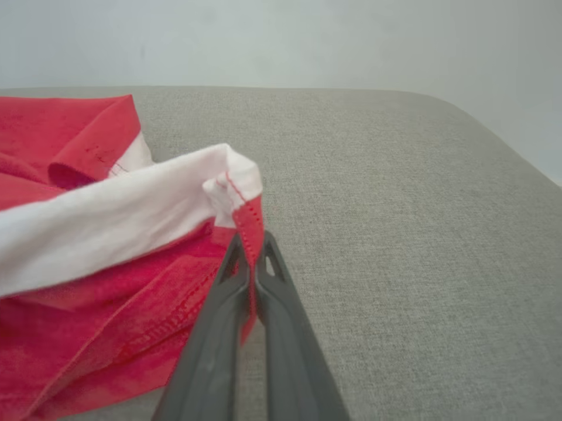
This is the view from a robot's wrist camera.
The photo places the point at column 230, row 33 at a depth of 0.442 metres.
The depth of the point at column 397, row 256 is 0.169 metres.
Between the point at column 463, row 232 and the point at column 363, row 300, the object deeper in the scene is the point at column 463, row 232.
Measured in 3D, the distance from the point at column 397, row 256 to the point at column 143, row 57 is 0.487 metres.
